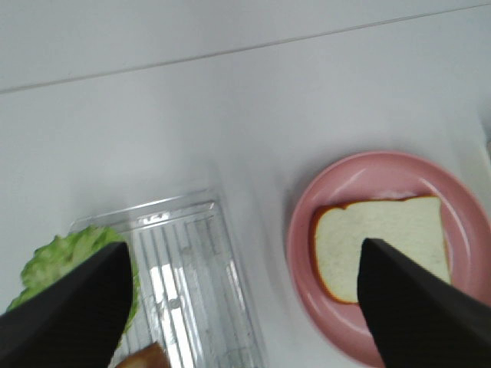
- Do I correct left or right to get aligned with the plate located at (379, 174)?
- Right.
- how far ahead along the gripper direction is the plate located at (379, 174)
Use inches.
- 10.3 inches.
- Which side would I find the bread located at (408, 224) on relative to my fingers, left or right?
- Right.
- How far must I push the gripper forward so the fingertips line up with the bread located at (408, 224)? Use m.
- 0.228 meters.
